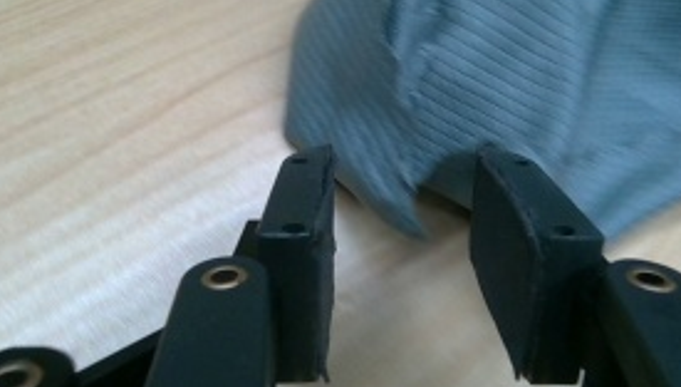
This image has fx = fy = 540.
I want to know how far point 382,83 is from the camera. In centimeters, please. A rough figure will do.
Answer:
11
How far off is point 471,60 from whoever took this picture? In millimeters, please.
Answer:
120
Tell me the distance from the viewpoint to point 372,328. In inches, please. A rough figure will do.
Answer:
5
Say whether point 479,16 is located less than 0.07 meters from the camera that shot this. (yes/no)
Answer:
no
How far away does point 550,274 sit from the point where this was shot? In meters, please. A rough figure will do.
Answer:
0.07
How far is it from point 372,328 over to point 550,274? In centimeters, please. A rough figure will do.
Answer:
6
